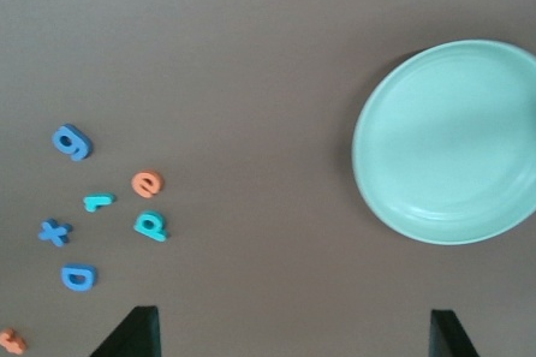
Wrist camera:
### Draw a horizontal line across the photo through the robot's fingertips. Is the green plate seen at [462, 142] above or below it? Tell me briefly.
The green plate seen at [462, 142] appears above the robot's fingertips in the photo.

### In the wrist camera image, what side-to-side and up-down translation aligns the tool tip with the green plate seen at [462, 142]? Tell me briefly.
Translate 13.9 centimeters right and 3.5 centimeters up.

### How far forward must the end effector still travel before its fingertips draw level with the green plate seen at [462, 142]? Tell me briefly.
Close to 28.1 centimeters.

